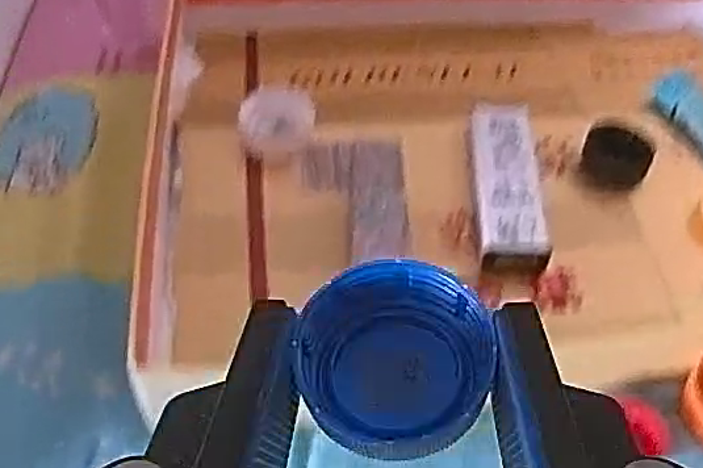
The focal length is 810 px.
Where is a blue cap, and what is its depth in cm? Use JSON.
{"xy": [397, 343], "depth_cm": 12.0}
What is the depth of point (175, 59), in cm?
36.0
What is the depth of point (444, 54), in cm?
40.3
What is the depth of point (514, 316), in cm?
11.5
